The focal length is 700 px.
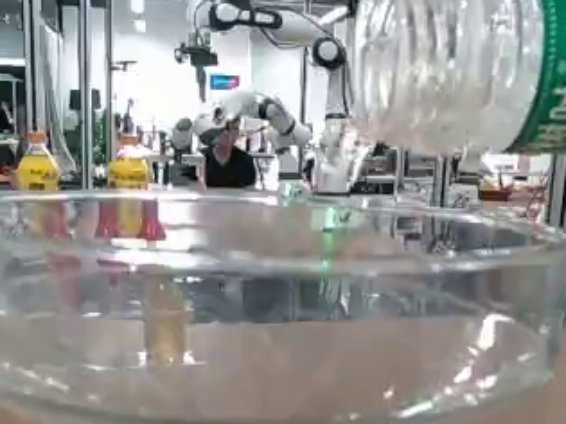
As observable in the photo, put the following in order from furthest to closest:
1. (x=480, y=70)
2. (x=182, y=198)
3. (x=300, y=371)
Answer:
(x=182, y=198), (x=480, y=70), (x=300, y=371)

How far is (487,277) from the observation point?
0.10m

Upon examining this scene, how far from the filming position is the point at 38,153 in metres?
1.07

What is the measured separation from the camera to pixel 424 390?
0.10 m

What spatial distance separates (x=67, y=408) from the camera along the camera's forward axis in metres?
0.10

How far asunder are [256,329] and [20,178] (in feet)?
3.46

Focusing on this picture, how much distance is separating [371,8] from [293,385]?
0.13 meters

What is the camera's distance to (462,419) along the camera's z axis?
10.1cm

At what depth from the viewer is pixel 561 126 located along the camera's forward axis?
0.18 m

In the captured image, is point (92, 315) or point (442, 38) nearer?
point (92, 315)

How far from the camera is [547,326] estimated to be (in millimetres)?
106

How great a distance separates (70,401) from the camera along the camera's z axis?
0.10m

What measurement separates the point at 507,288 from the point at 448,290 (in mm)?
10

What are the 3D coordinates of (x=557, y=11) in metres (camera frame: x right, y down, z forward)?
(0.066, -0.048, 0.172)

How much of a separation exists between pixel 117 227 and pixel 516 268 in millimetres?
122

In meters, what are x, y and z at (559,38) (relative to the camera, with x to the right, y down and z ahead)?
(0.067, -0.041, 0.171)

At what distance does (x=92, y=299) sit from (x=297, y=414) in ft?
0.11

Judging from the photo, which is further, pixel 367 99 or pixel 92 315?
pixel 367 99

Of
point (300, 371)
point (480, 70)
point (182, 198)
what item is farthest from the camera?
point (182, 198)

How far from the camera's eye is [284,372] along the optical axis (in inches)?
3.70

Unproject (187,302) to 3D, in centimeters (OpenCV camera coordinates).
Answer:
(-1.3, 1.2, 9.4)

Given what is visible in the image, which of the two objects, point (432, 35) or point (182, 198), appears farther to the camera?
point (182, 198)
